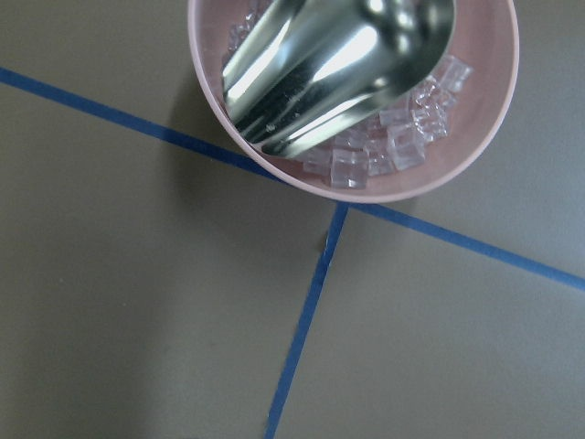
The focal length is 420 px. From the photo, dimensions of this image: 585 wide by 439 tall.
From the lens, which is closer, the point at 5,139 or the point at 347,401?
the point at 5,139

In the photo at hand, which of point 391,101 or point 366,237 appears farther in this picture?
point 366,237

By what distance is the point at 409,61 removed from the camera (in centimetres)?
25.6

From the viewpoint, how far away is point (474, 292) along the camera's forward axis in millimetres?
358

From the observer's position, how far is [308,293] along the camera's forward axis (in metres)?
0.33

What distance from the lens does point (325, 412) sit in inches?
13.12

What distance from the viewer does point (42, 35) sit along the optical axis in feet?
0.98

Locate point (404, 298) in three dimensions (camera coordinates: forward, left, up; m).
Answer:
(0.346, -0.091, -0.066)

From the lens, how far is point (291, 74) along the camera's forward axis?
0.855ft

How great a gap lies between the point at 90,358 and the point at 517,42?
36.0 cm

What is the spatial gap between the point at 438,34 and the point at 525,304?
24.6 cm

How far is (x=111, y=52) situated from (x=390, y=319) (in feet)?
0.97

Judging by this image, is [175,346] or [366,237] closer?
[175,346]

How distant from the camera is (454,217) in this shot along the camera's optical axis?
0.36 meters

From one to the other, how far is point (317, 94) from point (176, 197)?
0.425ft

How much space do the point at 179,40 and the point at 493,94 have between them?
8.87 inches

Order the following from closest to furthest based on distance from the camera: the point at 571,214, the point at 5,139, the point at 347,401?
the point at 5,139 < the point at 347,401 < the point at 571,214

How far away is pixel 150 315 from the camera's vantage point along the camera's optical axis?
31.1cm

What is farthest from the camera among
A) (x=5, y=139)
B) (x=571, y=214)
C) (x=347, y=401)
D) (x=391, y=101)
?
(x=571, y=214)

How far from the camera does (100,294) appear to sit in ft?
1.00

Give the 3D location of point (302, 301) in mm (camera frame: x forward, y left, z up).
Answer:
(331, -7, -65)

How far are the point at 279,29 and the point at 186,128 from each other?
106mm

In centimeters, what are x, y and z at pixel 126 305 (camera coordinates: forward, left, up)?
(30.8, 12.2, -6.4)
